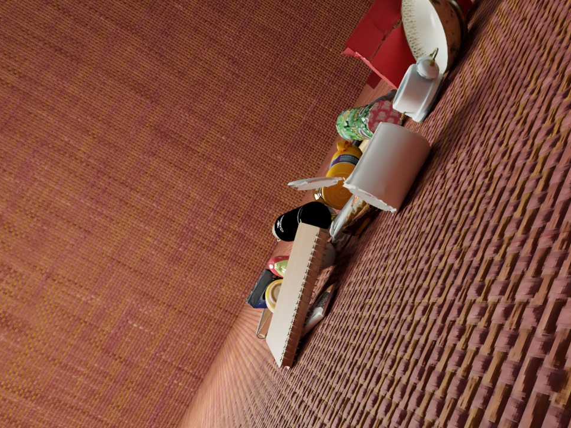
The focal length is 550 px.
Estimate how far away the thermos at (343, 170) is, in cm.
112.5
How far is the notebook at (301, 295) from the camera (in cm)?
85.8
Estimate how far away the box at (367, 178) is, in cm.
68.2
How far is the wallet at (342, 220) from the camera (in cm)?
95.4
